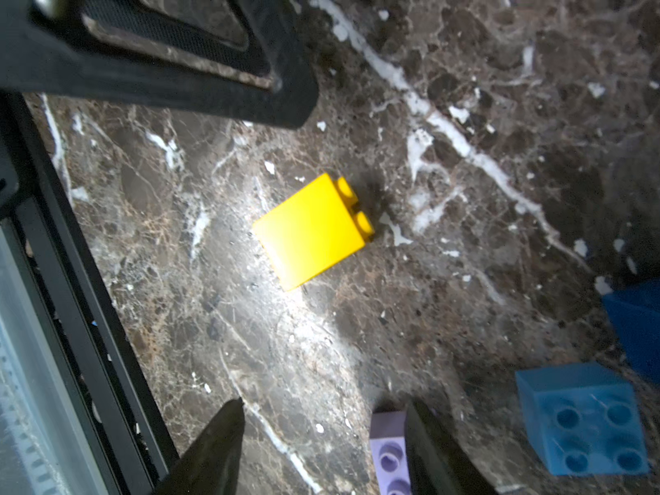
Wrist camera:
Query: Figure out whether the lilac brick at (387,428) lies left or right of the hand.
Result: Right.
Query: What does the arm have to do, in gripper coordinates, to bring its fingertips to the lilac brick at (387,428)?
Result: 32 millimetres to the right, 40 millimetres down, 21 millimetres forward.
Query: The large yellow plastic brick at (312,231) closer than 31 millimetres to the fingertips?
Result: No.
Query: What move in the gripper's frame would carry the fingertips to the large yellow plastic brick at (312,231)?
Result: 3 millimetres to the left, 45 millimetres up, 44 millimetres forward.
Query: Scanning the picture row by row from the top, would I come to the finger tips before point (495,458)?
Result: Yes.
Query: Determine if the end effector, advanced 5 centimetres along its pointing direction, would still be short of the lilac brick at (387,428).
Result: No.
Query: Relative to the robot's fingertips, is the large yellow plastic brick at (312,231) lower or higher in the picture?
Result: Higher.
